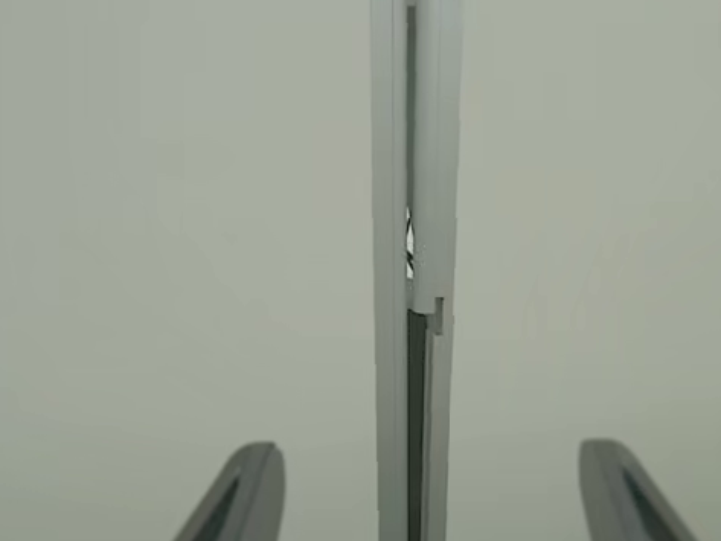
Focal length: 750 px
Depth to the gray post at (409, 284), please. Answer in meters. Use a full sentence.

The distance from the camera to the gray post at (409, 284) is 0.696 meters.

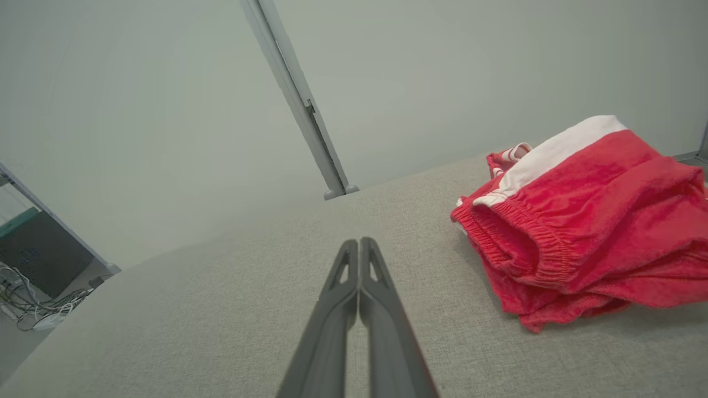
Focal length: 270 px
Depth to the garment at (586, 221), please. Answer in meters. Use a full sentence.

The distance from the camera to the garment at (586, 221) is 0.184 meters.

